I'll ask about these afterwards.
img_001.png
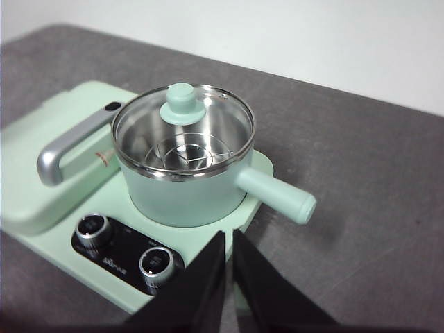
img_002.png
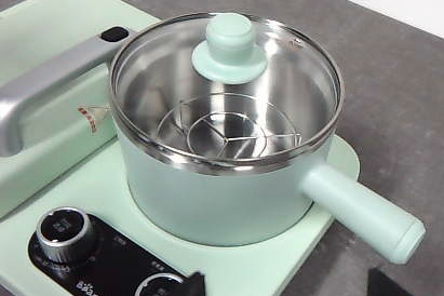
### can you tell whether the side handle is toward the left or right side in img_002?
right

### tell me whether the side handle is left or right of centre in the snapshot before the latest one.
left

